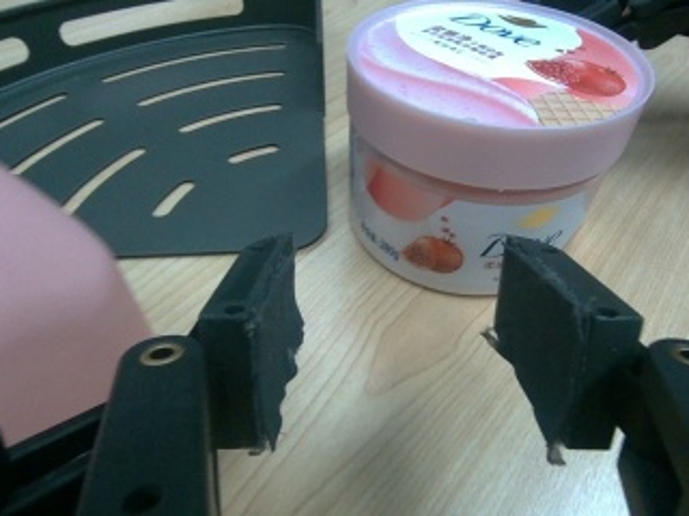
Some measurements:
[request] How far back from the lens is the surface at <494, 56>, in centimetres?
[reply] 14.8 cm
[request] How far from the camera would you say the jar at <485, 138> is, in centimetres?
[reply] 12.3 cm
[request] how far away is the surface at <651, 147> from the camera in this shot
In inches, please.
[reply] 9.4 in
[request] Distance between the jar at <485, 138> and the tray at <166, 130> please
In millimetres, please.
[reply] 182 mm
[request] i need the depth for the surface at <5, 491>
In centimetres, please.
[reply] 5.7 cm
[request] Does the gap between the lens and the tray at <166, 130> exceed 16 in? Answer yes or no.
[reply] No
